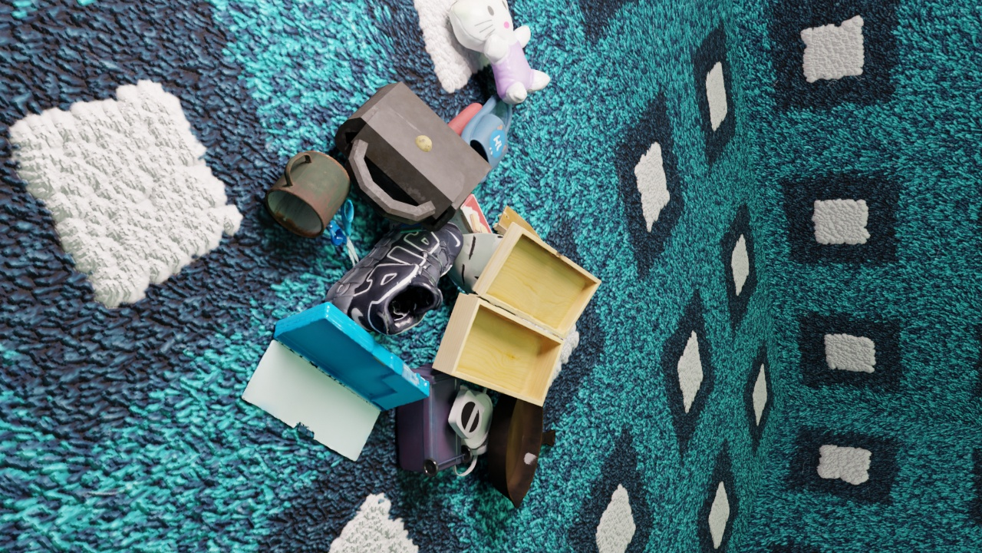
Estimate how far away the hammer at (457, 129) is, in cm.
115.2
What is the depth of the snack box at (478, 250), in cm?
123.9
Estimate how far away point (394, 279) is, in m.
0.962
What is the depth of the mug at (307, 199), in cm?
89.7
